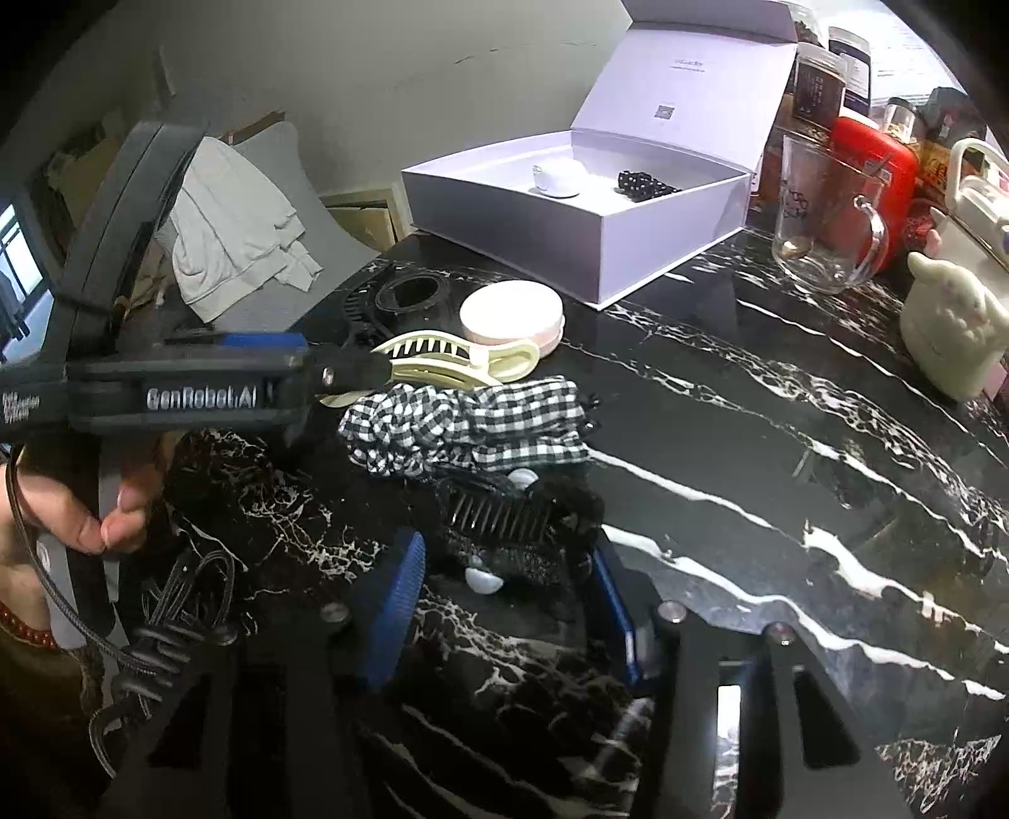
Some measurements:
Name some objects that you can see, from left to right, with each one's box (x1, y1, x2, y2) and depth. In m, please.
light gray cloth: [156, 122, 378, 332], 0.709 m
light gray cloth: [170, 137, 321, 322], 0.602 m
black white checkered scrunchie: [339, 377, 588, 476], 0.136 m
white round object: [460, 280, 564, 357], 0.182 m
white round object: [465, 568, 503, 595], 0.121 m
white round object: [508, 468, 539, 490], 0.131 m
white round object: [532, 157, 588, 198], 0.301 m

